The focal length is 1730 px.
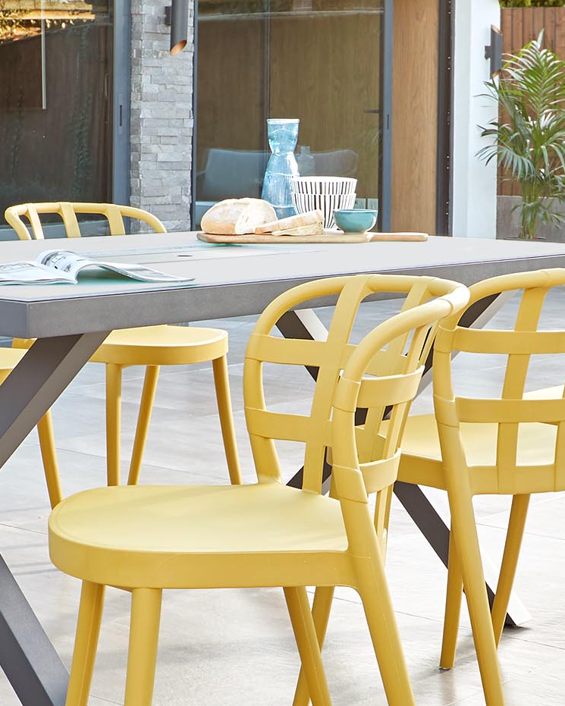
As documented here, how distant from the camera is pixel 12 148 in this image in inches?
303

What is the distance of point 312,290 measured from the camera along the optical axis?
267cm

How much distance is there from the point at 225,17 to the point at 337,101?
3.88 ft

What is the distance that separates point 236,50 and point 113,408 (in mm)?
5321

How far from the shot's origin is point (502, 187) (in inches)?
490

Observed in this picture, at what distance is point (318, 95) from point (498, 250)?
6400 millimetres

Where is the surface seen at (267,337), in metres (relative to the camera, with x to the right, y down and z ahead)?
(-0.02, -0.02, 2.62)

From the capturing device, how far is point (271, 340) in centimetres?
265

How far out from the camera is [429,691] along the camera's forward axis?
10.6 feet

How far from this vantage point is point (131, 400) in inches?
262

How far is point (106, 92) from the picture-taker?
8187 millimetres

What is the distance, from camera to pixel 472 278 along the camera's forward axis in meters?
3.51

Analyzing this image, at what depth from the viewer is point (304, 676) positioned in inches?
112

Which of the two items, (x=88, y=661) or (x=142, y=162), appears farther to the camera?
(x=142, y=162)

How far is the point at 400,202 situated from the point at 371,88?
1.01 meters

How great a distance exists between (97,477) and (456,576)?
2.07 metres

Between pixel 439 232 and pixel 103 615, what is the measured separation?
26.0 ft

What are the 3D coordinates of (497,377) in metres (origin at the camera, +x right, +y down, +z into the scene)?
(0.89, 0.10, 7.29)

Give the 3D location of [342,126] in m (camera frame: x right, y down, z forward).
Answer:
(0.35, -1.35, 10.32)
